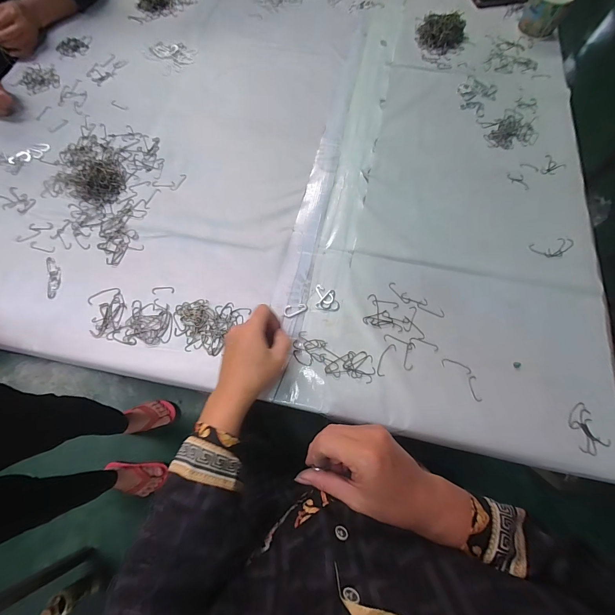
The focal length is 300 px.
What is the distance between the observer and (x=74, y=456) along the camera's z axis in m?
1.18

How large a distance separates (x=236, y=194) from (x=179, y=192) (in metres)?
0.11

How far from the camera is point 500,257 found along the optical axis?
1.607 feet

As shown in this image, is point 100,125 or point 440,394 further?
point 100,125

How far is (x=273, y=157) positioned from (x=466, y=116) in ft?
1.32

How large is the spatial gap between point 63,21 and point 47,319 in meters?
0.81

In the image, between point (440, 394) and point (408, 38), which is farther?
point (408, 38)

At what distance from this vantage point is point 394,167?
564 mm

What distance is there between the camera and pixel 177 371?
16.93 inches

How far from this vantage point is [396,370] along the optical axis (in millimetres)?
431

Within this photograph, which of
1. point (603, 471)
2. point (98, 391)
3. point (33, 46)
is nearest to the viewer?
point (603, 471)

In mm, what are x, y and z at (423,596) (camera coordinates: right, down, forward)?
(82, 205, 213)

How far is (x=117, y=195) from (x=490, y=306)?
66.5 centimetres

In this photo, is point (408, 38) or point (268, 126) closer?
point (268, 126)

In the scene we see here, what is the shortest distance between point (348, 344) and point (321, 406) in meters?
0.10

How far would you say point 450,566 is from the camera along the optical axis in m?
0.22

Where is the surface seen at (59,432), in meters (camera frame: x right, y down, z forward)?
(-0.637, 0.320, 0.772)

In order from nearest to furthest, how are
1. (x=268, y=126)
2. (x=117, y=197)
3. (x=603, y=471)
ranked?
(x=603, y=471) → (x=117, y=197) → (x=268, y=126)

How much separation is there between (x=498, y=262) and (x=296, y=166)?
1.285 ft

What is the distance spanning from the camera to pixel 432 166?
56.4 centimetres

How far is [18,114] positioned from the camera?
635mm

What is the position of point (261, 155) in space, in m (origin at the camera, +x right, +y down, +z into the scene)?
(-0.089, -0.296, 0.585)

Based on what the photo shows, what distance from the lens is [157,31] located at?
74.1cm
